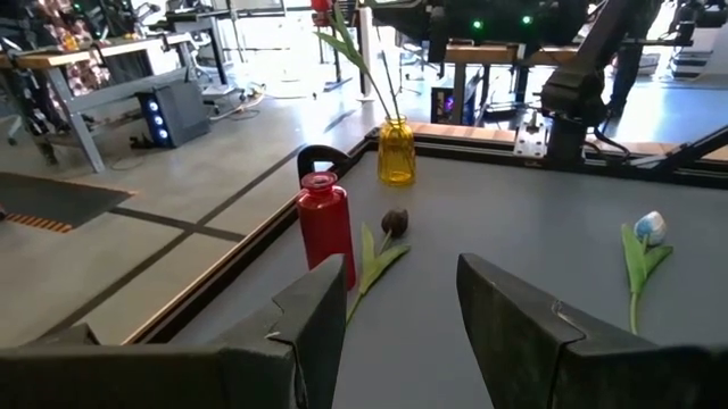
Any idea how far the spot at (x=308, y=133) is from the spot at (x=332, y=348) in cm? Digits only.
337.3
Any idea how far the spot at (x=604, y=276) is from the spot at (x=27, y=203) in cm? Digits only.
332.9
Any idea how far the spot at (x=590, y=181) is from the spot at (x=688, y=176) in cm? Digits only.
13.6
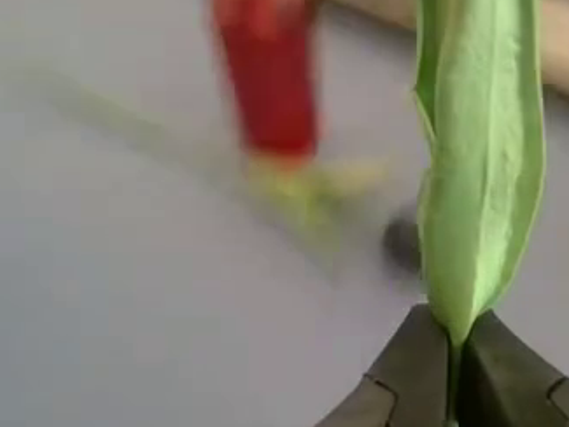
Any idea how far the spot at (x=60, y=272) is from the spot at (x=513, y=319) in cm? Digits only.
26.3
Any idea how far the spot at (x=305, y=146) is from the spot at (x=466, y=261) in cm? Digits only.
28.3
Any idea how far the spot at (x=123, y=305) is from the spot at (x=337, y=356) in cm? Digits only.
12.4
